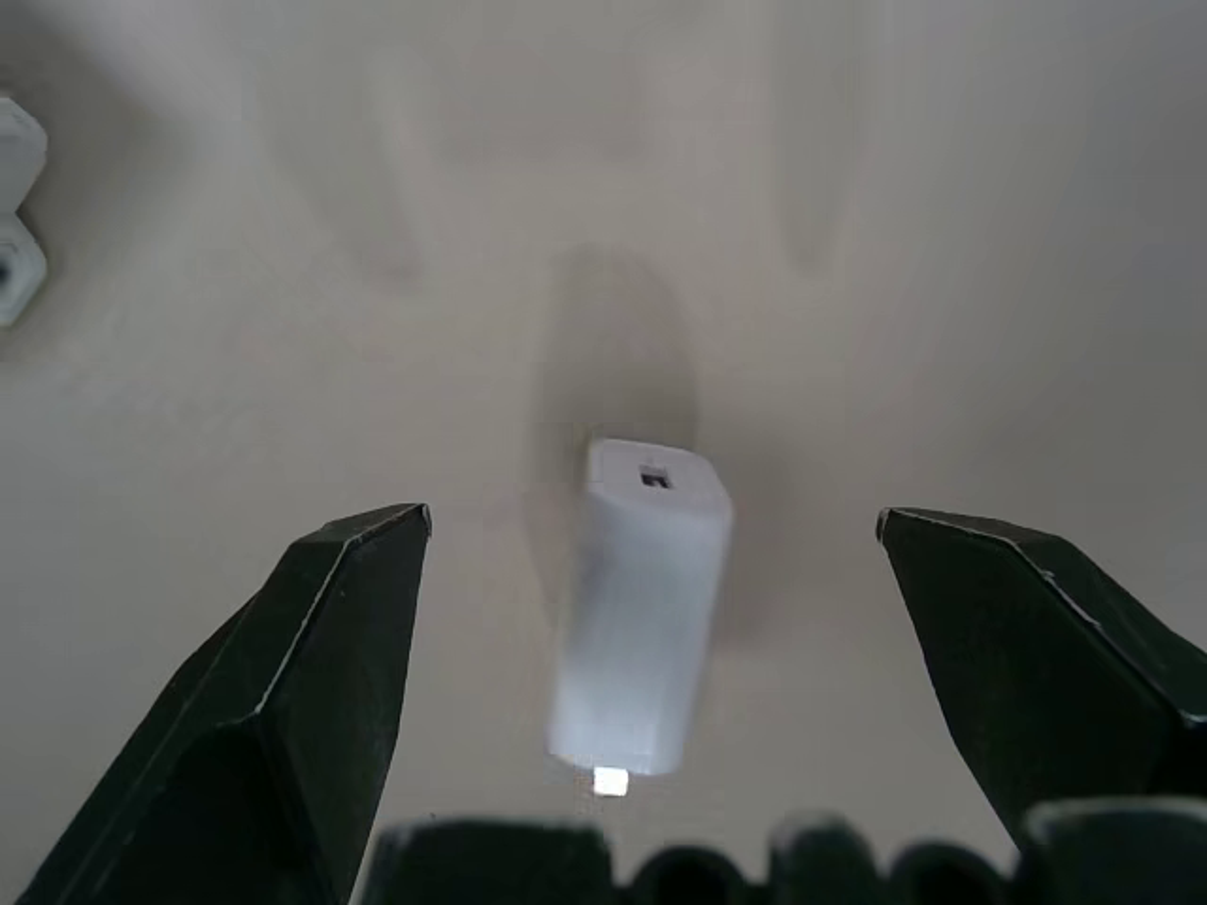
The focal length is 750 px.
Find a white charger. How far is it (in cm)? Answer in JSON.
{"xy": [644, 604], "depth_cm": 11.7}
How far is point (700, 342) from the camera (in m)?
0.148
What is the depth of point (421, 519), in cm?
10.4
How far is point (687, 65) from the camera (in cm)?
13.2
